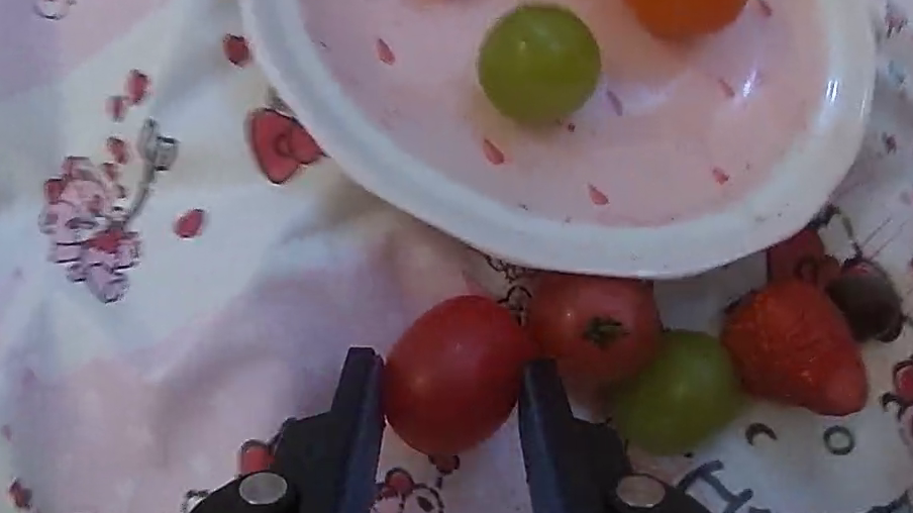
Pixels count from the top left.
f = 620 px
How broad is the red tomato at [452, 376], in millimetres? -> Probably around 33 mm.
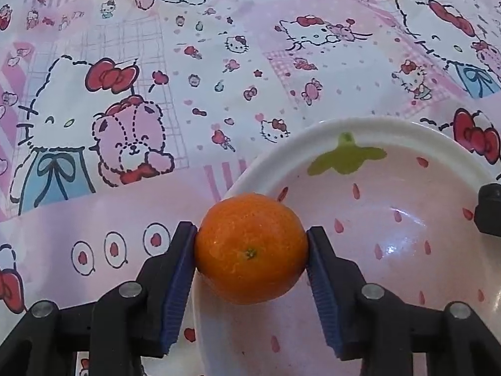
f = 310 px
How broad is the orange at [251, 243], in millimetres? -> Probably around 40 mm.
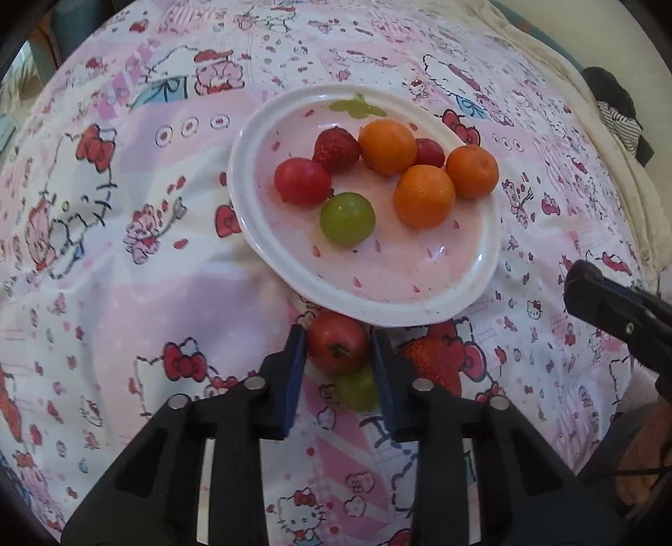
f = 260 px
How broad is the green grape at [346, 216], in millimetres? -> Probably around 32 mm.
